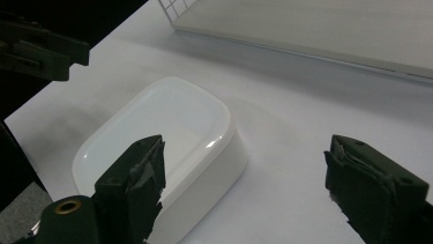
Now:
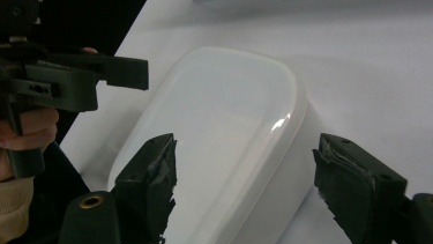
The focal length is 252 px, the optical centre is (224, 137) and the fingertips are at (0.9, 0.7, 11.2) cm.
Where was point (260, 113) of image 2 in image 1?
[203, 132]
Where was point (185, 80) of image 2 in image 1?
[156, 98]
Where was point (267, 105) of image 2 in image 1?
[209, 128]
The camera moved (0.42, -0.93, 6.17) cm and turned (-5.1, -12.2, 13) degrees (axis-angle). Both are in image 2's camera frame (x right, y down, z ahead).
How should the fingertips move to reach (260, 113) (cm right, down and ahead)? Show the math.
In image 1: (203, 132)
Lens distortion: small
Without the rotation = (203, 132) rotated by (5.1, 12.2, -13) degrees = (253, 108)
Disparity in x = 253 - 260 = -7 px, too small to triangulate
Depth ≈ 11.6 cm
Right of the camera = (x - centre x) · depth / focal length = (260 - 224) · 11.6 / 252 = 1.7 cm
Down from the camera = (y - centre y) · depth / focal length = (113 - 137) · 11.6 / 252 = -1.1 cm
Offset = (right, down, depth) - fingertips = (1.7, -1.1, 11.6) - (0.9, 0.7, 11.2) = (0.8, -1.8, 0.4) cm
Between the fingers? maybe
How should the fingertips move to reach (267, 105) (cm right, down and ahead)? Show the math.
In image 1: (209, 128)
Lens distortion: small
Without the rotation = (209, 128) rotated by (5.1, 12.2, -13) degrees = (258, 103)
Disparity in x = 258 - 267 = -9 px, too small to triangulate
Depth ≈ 11.5 cm
Right of the camera = (x - centre x) · depth / focal length = (267 - 224) · 11.5 / 252 = 2.0 cm
Down from the camera = (y - centre y) · depth / focal length = (105 - 137) · 11.5 / 252 = -1.5 cm
Offset = (right, down, depth) - fingertips = (2.0, -1.5, 11.5) - (0.9, 0.7, 11.2) = (1.1, -2.2, 0.3) cm
Between the fingers? no
